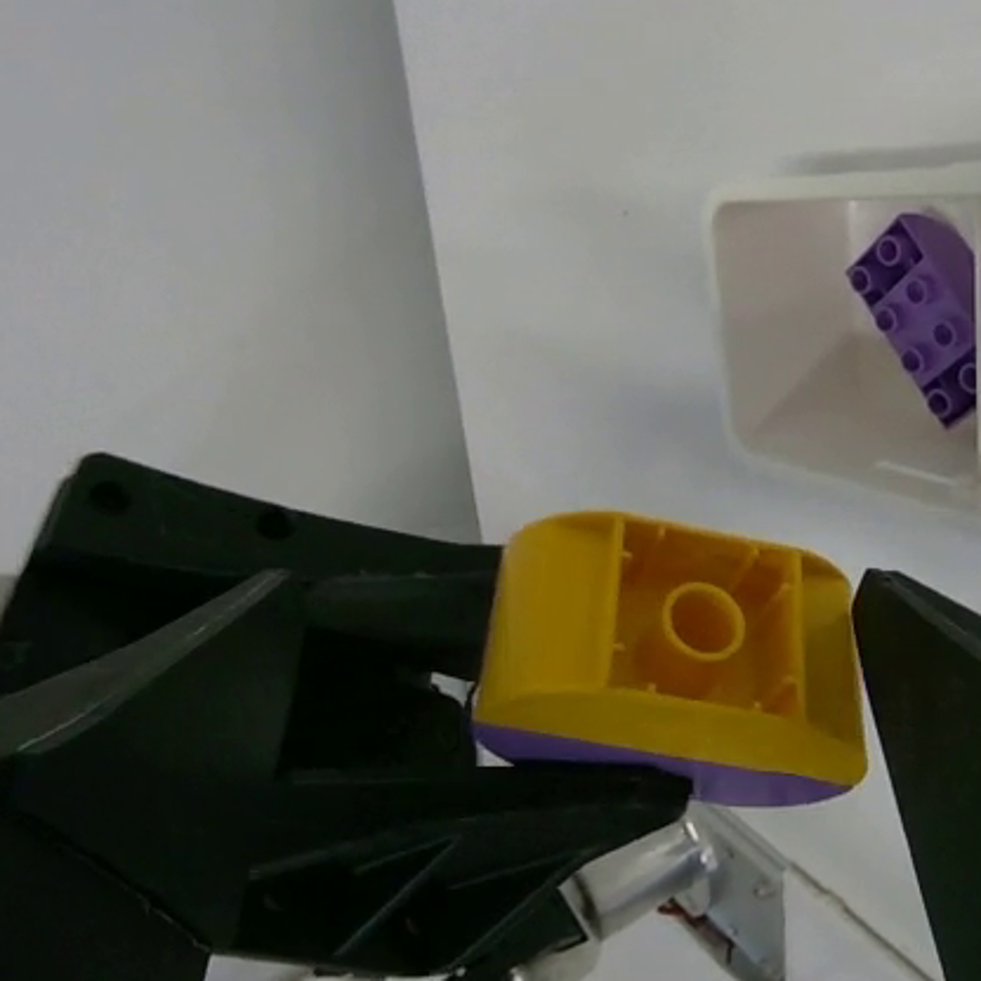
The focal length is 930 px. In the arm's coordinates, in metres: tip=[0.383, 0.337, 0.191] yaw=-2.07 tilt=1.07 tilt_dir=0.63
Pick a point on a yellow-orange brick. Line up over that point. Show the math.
Yellow-orange brick: at (673, 630)
Going straight down, the gripper lands at: (579, 582)
Gap right in the image ≈ 0.014 m
Gap up in the image ≈ -0.005 m
Image right, in the arm's axes = (cos(yaw), sin(yaw)) = (cos(-2.07), sin(-2.07)) = (-0.479, -0.878)
Image up, in the arm's axes = (-sin(yaw), cos(yaw)) = (0.878, -0.479)
Move = gap right × image right + gap up × image up = 0.014 × (-0.479, -0.878) + (-0.005) × (0.878, -0.479) = (-0.011, -0.010) m
Target = tip + move = (0.383, 0.337) + (-0.011, -0.010) = (0.372, 0.327) m
Length of the move = √((-0.011)² + (-0.010)²) = 0.015 m
Lined up already (within 0.02 m)? 0.015 < 0.02, so yes
